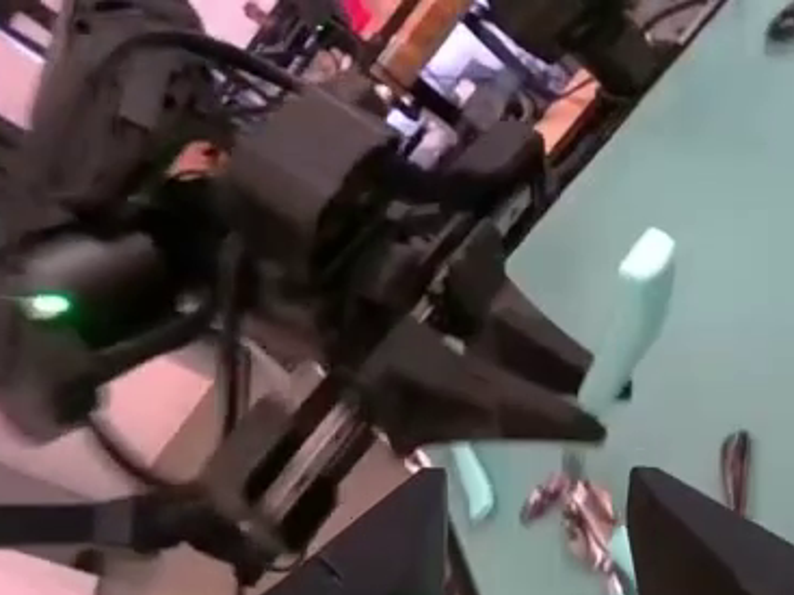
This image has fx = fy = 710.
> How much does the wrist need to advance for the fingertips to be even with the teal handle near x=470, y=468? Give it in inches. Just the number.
15.5
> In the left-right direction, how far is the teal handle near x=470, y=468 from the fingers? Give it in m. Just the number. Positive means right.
-0.025
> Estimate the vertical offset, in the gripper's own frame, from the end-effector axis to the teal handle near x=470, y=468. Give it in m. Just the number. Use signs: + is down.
0.193
